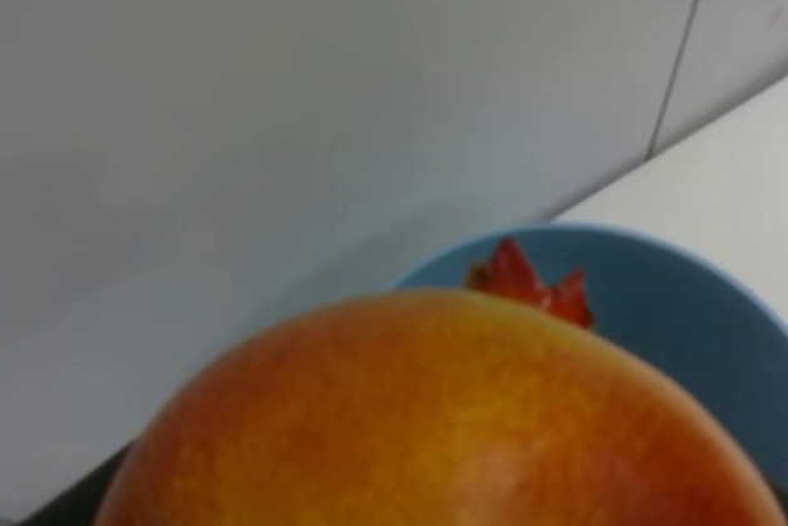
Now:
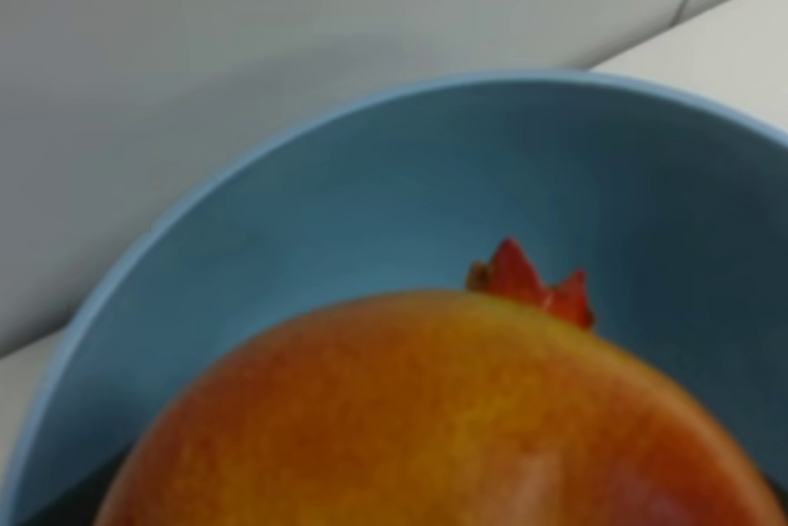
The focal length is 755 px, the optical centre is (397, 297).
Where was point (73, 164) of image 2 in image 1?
[273, 314]
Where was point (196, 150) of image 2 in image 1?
[335, 297]
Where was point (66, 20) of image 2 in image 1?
[280, 248]
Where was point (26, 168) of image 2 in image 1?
[251, 319]
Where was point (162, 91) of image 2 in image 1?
[320, 270]
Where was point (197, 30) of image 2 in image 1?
[339, 239]
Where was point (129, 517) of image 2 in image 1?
on the gripper
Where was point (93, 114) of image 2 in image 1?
[285, 287]
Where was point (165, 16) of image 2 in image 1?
[324, 236]
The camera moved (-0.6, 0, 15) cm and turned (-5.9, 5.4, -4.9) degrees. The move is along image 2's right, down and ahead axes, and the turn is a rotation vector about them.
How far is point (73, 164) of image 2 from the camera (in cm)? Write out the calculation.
Match in image 1: (273, 314)
Lens distortion: small
Without the rotation = (273, 314) rotated by (5.9, -5.4, 4.9) degrees = (200, 222)
Disparity in x = 200 - 73 = 127 px
Pixels from centre = 200 - 397 = -197 px
Depth = (focal length × move right - pixels from centre × move ahead) / disparity = (755 × (-0.6) - (-197) × 15) / 127 = (-453 - (-2955)) / 127 = 2502 / 127 = 19.7 cm
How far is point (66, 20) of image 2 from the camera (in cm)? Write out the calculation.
Match in image 1: (280, 248)
Lens distortion: small
Without the rotation = (280, 248) rotated by (5.9, -5.4, 4.9) degrees = (212, 154)
Disparity in x = 212 - 66 = 146 px
Pixels from centre = 212 - 397 = -185 px
Depth = (focal length × move right - pixels from centre × move ahead) / disparity = (755 × (-0.6) - (-185) × 15) / 146 = (-453 - (-2775)) / 146 = 2322 / 146 = 15.9 cm
